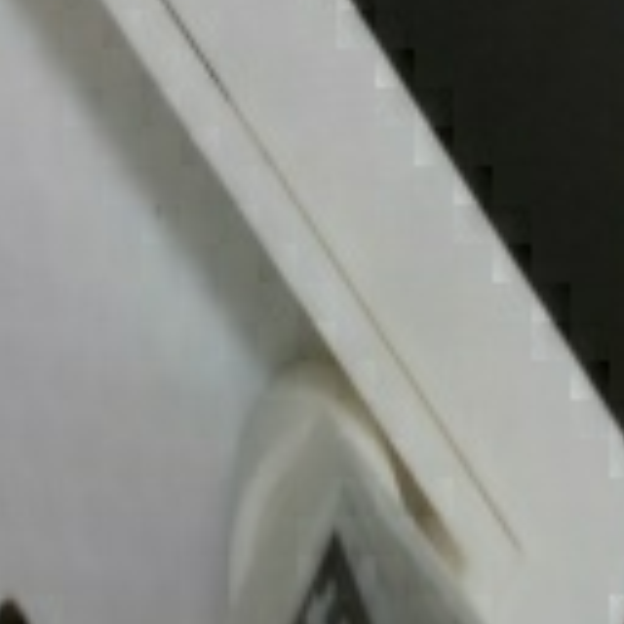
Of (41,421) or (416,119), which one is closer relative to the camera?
(416,119)

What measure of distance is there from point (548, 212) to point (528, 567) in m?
0.044

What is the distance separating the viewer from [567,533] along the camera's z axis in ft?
0.460

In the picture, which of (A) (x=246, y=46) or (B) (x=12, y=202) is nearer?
(A) (x=246, y=46)

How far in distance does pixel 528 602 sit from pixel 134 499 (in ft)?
0.266

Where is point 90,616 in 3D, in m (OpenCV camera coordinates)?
(-0.048, 0.037, 0.167)

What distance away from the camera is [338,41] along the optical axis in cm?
12.9

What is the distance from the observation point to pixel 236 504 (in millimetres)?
156

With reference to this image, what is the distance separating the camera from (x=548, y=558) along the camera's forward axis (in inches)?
5.53

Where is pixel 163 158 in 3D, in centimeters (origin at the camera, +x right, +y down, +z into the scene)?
(-3.0, -1.8, 15.6)

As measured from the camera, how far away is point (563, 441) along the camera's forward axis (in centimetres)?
13.8

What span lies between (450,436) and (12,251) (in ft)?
0.298

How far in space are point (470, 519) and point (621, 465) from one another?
27 millimetres

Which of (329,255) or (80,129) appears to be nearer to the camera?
(329,255)

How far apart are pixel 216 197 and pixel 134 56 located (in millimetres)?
23

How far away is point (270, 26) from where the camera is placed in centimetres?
12.9

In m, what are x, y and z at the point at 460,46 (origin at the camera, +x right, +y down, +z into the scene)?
(0.030, -0.031, 0.157)

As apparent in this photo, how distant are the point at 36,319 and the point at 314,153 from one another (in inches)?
2.61

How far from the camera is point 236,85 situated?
0.425 ft

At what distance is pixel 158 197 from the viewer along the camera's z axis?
157mm

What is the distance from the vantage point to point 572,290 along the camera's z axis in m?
0.163
